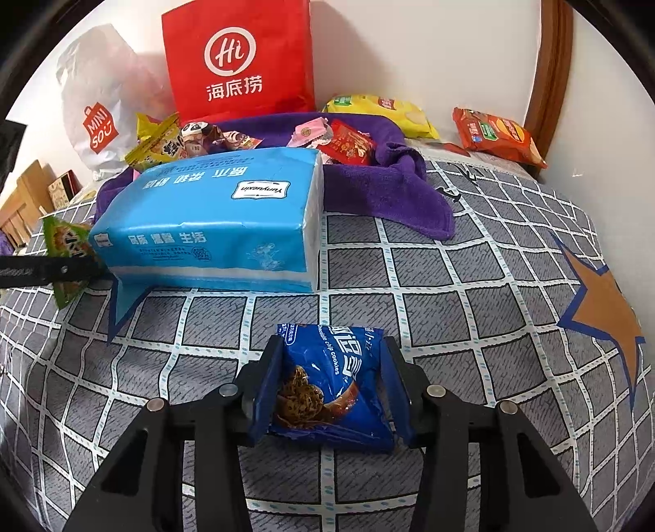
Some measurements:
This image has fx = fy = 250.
1. Which one's nearer, point x=371, y=287 or point x=388, y=107?
Point x=371, y=287.
2. Depth to point x=410, y=262, please. Answer in millimeters. A rough figure will do. Don't use digits.
One hundred sixty millimetres.
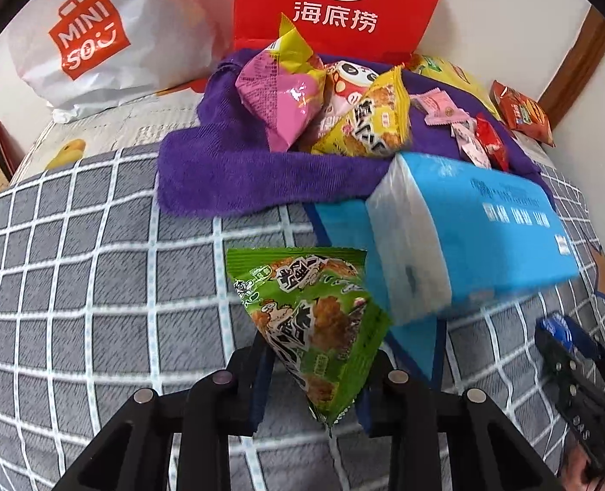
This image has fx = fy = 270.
3. Which one's nearer, point x=323, y=341 or point x=530, y=276?
Point x=323, y=341.
4. Depth to point x=138, y=443, please. Answer in millimeters. A rough figure will do. Don't use digits.
Forty-two millimetres.
